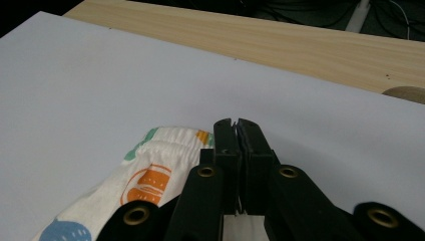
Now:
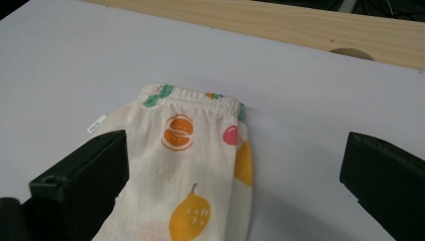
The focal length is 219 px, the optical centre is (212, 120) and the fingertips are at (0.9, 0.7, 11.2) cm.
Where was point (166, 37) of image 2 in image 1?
[179, 69]
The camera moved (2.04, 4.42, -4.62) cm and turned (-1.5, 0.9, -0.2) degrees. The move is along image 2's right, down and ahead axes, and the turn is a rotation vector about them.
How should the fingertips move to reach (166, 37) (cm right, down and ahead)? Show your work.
Match in image 1: (179, 69)
Lens distortion: small
With the camera's turn undone = (179, 69) rotated by (1.5, -0.9, 0.2) degrees = (175, 63)
Disparity in y = 63 - 37 = 26 px
Pixels from centre = 63 - 120 = -57 px
Depth = (focal length × move down - pixels from centre × move ahead) / disparity = (219 × 4.42 - (-57) × (-4.62)) / 26 = (967.98 - 263.34) / 26 = 704.64 / 26 = 27.1 cm
Right of the camera = (x - centre x) × depth / focal length = (166 - 212) × 27.1 / 219 = -5.7 cm
Down from the camera = (y - centre y) × depth / focal length = (37 - 120) × 27.1 / 219 = -10.3 cm
Offset = (right, down, depth) - fingertips = (-5.7, -10.3, 27.1) - (0.9, 0.7, 11.2) = (-6.6, -11.0, 15.9) cm
Between the fingers? no
